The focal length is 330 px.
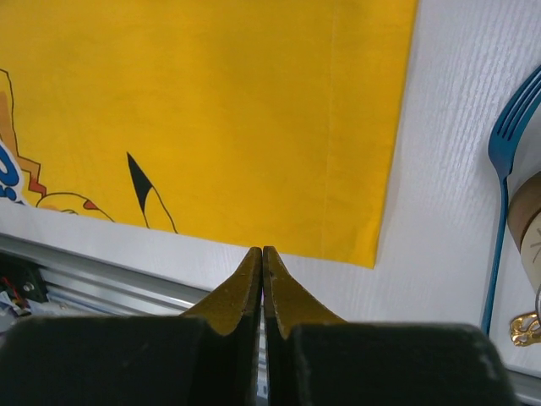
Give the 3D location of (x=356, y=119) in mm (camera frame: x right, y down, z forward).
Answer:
(54, -54, 207)

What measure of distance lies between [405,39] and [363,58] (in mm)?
24

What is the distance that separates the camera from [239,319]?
71mm

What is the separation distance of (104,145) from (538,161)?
320 mm

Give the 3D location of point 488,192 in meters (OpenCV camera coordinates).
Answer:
(0.135, -0.008, 0.203)

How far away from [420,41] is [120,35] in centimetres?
20.1

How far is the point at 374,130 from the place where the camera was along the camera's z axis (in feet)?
0.678

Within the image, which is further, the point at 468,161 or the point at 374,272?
the point at 374,272

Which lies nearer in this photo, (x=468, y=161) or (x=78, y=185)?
(x=468, y=161)

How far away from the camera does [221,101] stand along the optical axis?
9.18 inches

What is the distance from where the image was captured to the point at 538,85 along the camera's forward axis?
0.555ft

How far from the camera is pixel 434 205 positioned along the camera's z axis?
21.9 cm

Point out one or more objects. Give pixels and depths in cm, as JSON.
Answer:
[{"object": "gold spoon", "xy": [524, 326], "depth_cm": 23.7}, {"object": "blue fork", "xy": [504, 212], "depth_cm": 20.5}, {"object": "bare table", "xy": [439, 211], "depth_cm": 22.0}, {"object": "metal cup", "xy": [528, 228], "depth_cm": 16.8}]

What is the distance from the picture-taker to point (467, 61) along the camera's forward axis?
0.175 metres

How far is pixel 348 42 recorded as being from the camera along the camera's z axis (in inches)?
7.42

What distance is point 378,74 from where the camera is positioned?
0.191m

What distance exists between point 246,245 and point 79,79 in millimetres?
194

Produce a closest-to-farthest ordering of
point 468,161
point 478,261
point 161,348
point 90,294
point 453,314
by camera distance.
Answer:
point 161,348 < point 468,161 < point 478,261 < point 453,314 < point 90,294
